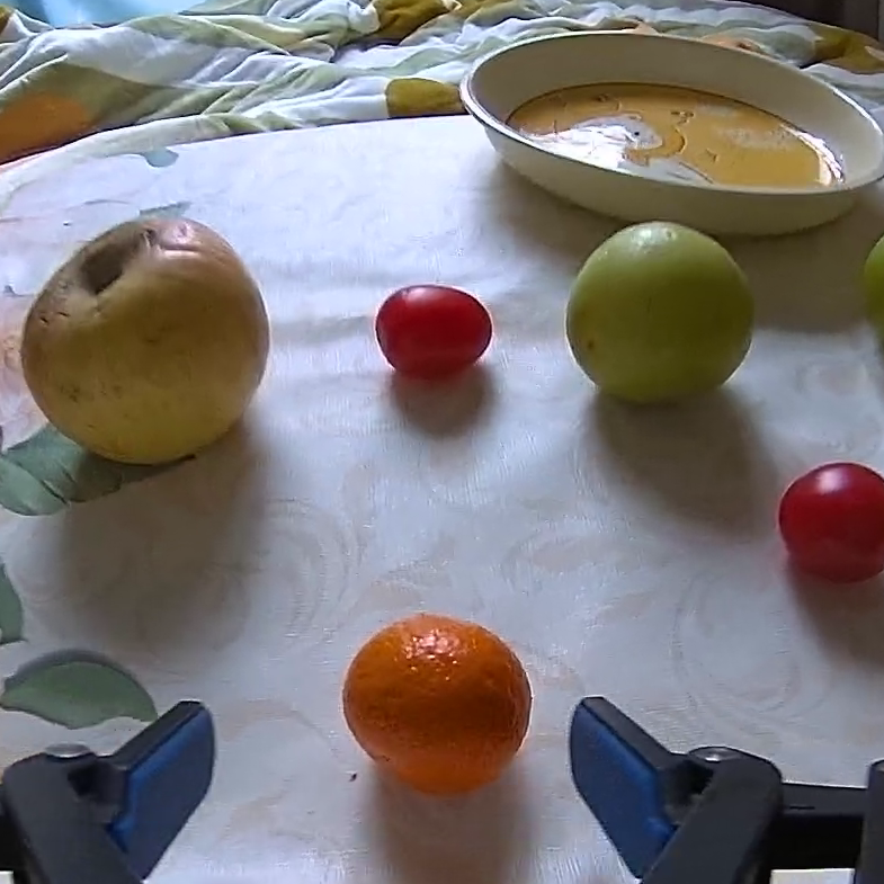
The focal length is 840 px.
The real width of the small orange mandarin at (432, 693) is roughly 36 mm.
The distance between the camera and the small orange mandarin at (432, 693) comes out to 153 mm.
